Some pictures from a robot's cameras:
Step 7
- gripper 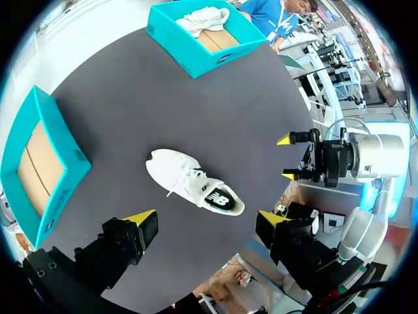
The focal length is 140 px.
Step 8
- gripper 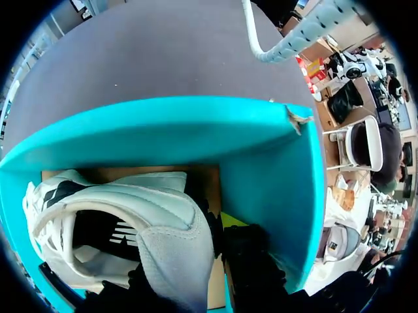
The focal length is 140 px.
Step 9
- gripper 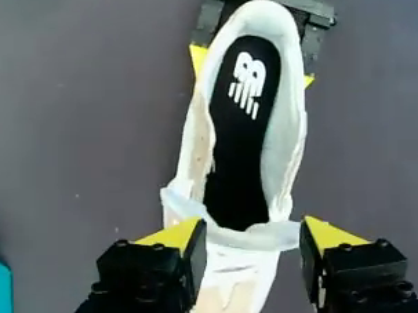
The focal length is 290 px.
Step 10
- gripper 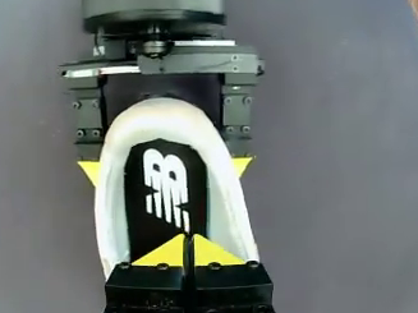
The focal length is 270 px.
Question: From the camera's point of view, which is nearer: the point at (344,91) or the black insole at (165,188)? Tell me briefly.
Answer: Looks like the black insole at (165,188).

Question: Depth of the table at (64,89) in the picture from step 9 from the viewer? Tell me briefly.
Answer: Depth: 305 mm.

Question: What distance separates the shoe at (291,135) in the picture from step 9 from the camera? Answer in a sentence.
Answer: The shoe at (291,135) in the picture from step 9 sits about 210 mm away.

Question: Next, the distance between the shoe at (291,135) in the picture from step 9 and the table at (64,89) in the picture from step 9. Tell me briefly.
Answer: Just about 257 mm.

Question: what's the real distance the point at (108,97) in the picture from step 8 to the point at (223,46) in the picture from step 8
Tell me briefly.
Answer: approx 219 mm

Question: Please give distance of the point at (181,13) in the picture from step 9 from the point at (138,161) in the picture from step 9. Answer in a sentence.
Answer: It comes to 177 mm.

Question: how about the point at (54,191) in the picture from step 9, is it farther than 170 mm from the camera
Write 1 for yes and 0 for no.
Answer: 1

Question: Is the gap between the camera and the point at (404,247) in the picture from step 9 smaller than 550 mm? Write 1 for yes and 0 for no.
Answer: 1

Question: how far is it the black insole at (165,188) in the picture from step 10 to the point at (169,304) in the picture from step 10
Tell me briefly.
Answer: Roughly 117 mm.

